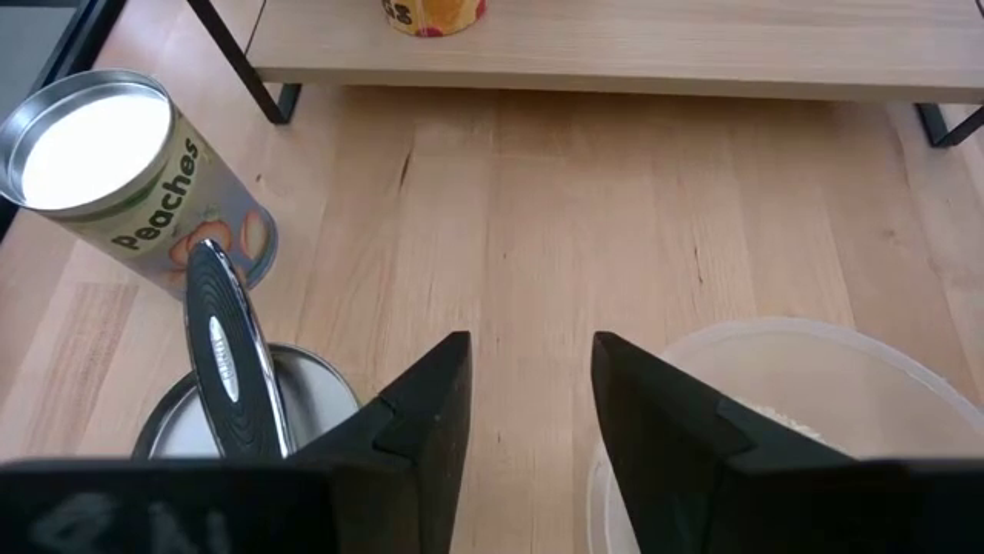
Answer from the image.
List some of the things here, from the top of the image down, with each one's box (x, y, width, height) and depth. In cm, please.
1. wooden shelf: [248, 0, 736, 102]; 26.3 cm
2. peaches can: [0, 69, 277, 230]; 18.7 cm
3. metal pot lid: [184, 239, 111, 221]; 13.7 cm
4. clear plastic lid: [587, 319, 397, 235]; 20.3 cm

